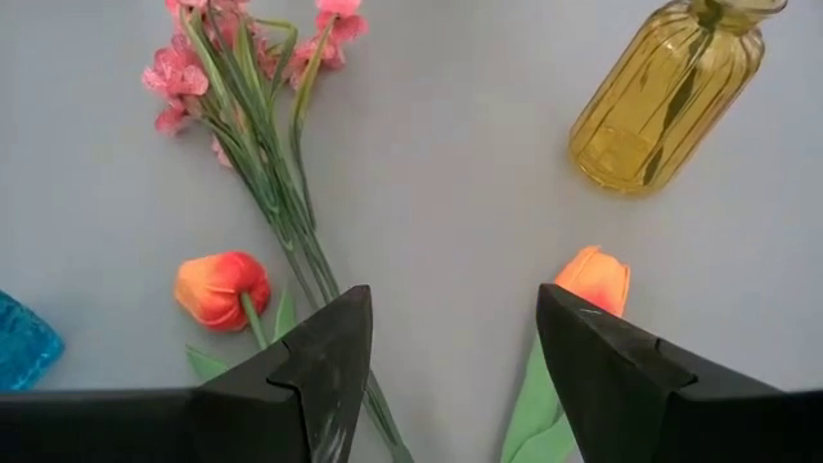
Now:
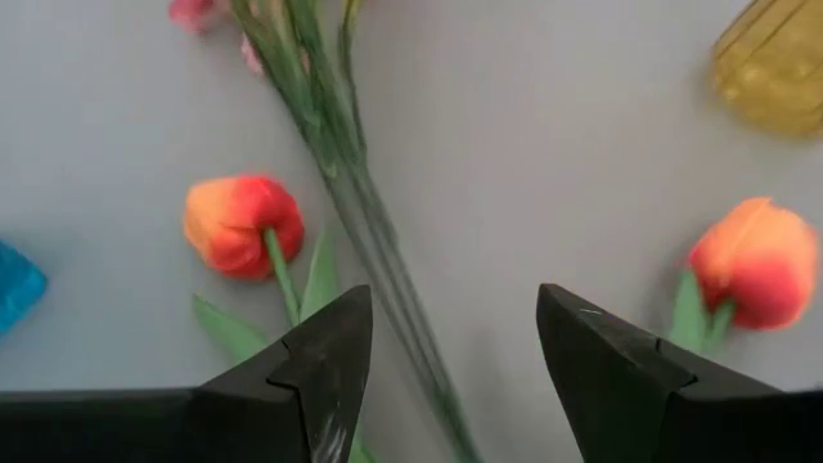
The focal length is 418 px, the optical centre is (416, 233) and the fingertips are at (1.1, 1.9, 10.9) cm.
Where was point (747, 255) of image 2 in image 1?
[579, 289]
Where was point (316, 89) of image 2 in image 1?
[275, 182]
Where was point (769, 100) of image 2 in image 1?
[606, 170]
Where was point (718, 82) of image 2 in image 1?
[574, 156]
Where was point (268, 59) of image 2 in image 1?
[236, 158]
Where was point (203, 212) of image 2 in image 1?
[193, 282]
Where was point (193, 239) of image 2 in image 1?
[185, 303]
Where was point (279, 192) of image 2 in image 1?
[251, 263]
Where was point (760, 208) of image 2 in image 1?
[590, 255]
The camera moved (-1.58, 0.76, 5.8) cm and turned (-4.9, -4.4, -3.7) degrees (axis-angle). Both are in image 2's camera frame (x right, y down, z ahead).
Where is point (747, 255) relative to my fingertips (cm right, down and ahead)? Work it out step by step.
In image 1: (579, 289)
Lens distortion: small
With the camera's turn undone = (579, 289) rotated by (4.9, 4.4, 3.7) degrees = (613, 266)
Disparity in x = 613 - 747 = -134 px
Pixels from centre = 613 - 416 = 197 px
Depth = (focal length * move right - pixels from centre * move ahead) / disparity = (418 * (-1.58) - 197 * 5.8) / (-134) = (-660.44 - 1142.6) / (-134) = -1803.04 / (-134) = 13.5 cm
Right of the camera ≈ 10.9 cm
Down from the camera ≈ 0.7 cm
Offset = (right, down, depth) - fingertips = (10.9, 0.7, 13.5) - (1.1, 1.9, 10.9) = (9.8, -1.2, 2.6) cm
Would closing now pinch that exact spot? no
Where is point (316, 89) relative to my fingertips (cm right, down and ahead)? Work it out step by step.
In image 1: (275, 182)
Lens distortion: small
With the camera's turn undone = (275, 182) rotated by (4.9, 4.4, 3.7) degrees = (313, 139)
Disparity in y = 139 - 89 = 50 px
Pixels from centre = 139 - 233 = -94 px
Depth = (focal length * move down - pixels from centre * move ahead) / disparity = (418 * 0.76 - (-94) * 5.8) / 50 = (317.68 - (-545.2)) / 50 = 862.88 / 50 = 17.3 cm
Right of the camera = (x - centre x) * depth / focal length = (316 - 416) * 17.3 / 418 = -4.1 cm
Down from the camera = (y - centre y) * depth / focal length = (89 - 233) * 17.3 / 418 = -6.0 cm
Offset = (right, down, depth) - fingertips = (-4.1, -6.0, 17.3) - (1.1, 1.9, 10.9) = (-5.2, -7.9, 6.4) cm
Would closing now pinch that exact spot? no
